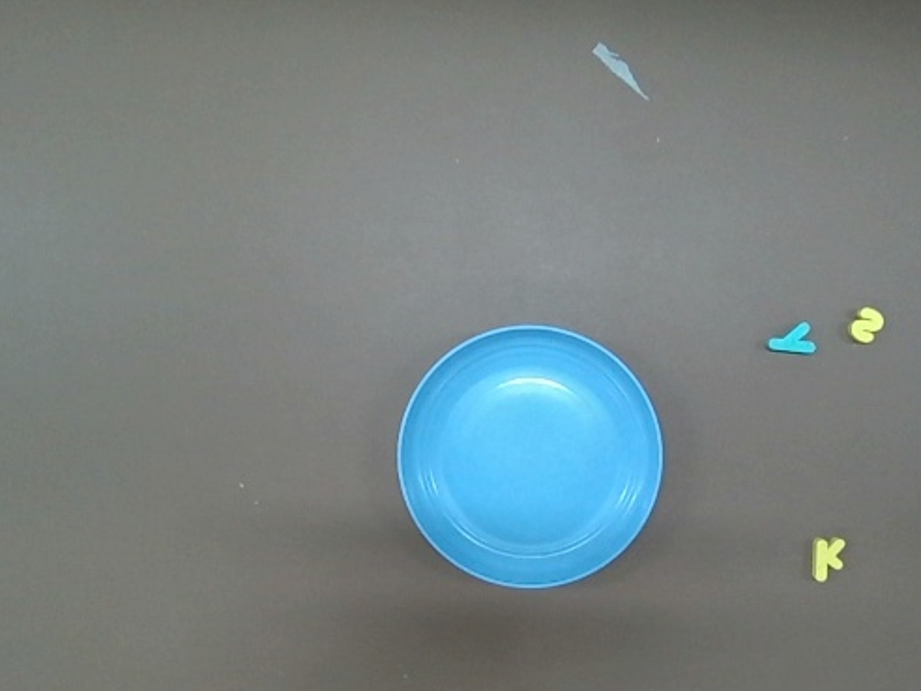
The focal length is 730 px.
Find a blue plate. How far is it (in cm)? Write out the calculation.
Location: (532, 441)
Endpoints: (399, 456), (661, 456)
Size in pixels = 661 - 399 = 262 px
True size ~ 19.6 cm
Distance from the camera = focal length * true size / size in pixels = 730 * 19.6 / 262 = 54.6 cm
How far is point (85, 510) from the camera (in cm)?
58.6
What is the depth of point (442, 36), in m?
0.53
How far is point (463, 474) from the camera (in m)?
0.56
